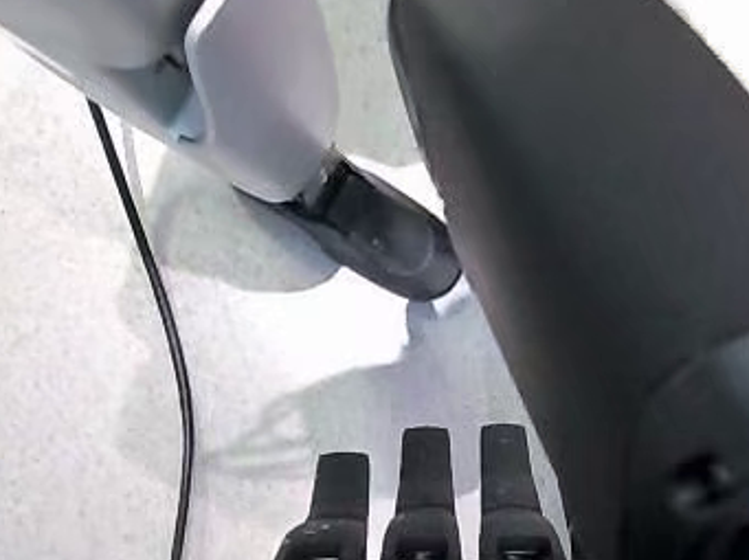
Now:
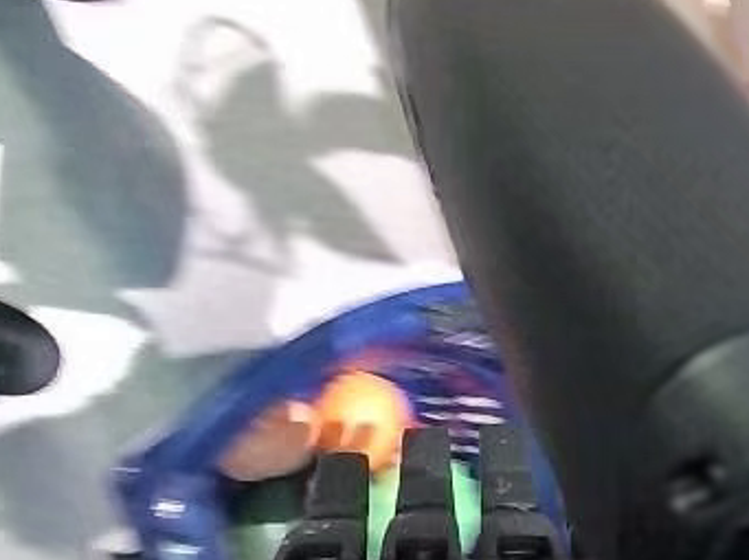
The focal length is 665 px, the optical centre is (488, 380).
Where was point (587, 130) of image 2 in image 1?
moved
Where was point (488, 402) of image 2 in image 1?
out of view
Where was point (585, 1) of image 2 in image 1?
on the gripper
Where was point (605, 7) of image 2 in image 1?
on the gripper
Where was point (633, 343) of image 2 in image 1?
on the gripper
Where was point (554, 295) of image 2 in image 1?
on the gripper
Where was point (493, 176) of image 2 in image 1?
on the gripper
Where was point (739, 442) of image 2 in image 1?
on the gripper
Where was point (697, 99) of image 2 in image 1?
on the gripper
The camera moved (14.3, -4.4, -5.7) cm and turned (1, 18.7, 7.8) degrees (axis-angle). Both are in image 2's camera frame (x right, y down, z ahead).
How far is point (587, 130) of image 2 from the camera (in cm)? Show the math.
Same point in image 1: it moved, so can't triangulate
Depth ≈ 6.7 cm
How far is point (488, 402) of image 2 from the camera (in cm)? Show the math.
Same point in image 1: out of view, so can't triangulate
Depth ≈ 53.5 cm
